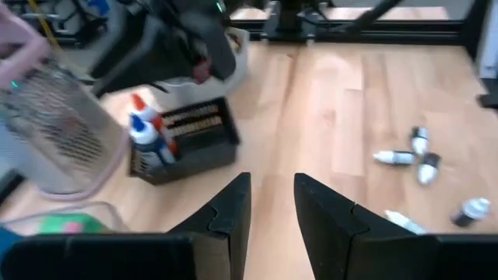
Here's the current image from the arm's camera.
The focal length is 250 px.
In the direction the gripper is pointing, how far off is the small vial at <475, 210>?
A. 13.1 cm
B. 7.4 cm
A. 13.1 cm
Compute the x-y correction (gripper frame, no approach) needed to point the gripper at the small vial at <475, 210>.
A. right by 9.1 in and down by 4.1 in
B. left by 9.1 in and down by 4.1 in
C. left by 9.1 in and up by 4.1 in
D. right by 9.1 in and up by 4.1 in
A. right by 9.1 in and down by 4.1 in
